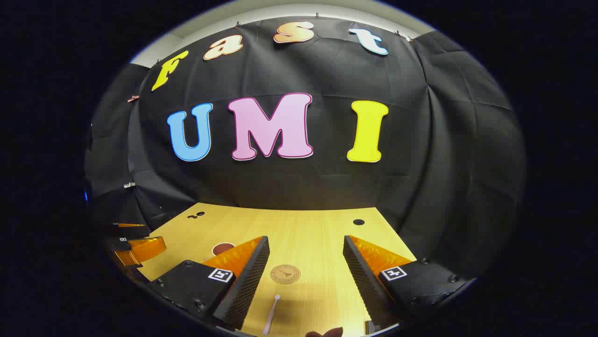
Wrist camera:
From the camera's point of view, how much farther is the point at x=324, y=184 than the point at x=342, y=117? Reply in plain English. Behind the point at x=342, y=117, at a greater camera distance, sits the point at x=324, y=184, by 118 mm.
Give the depth of the point at x=292, y=212 relative to the camera. Reply in plain English. Measured from the camera, the point at x=292, y=212 is 727 mm away.
How far back from the lens is the point at x=233, y=69? Reply in plain English. The distance from the camera to the point at x=233, y=69 is 477 mm.
I want to know how far the point at x=224, y=202 is from the camera. Reply in plain English. Measured from the camera, the point at x=224, y=202 is 757 mm away.
Work out how far the point at x=342, y=117 is from the point at x=224, y=202. Reply in plain English. The real-world distance between the point at x=342, y=117 and the point at x=224, y=202 is approximately 775 mm.
